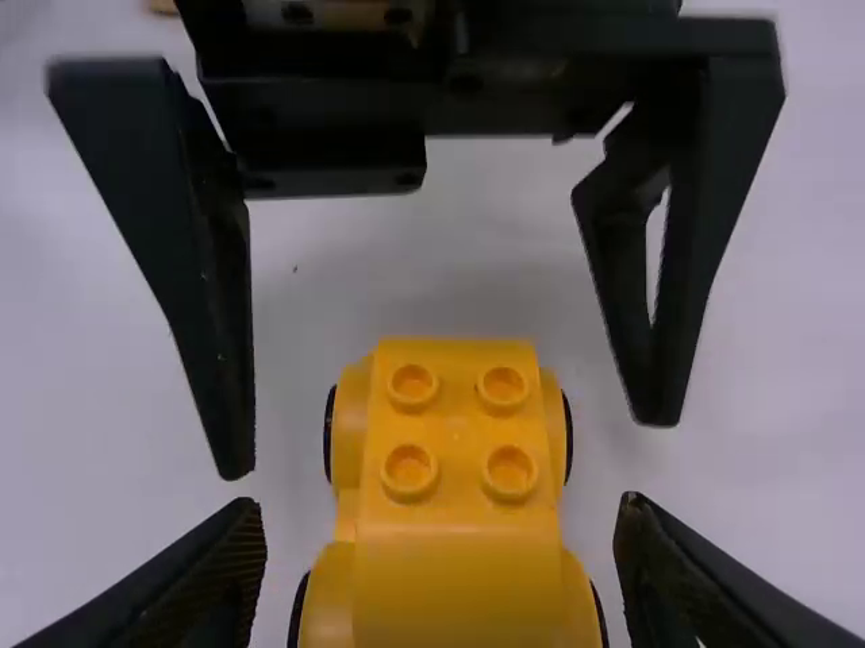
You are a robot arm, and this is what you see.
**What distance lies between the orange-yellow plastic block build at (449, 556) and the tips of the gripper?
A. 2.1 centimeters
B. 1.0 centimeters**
A. 2.1 centimeters

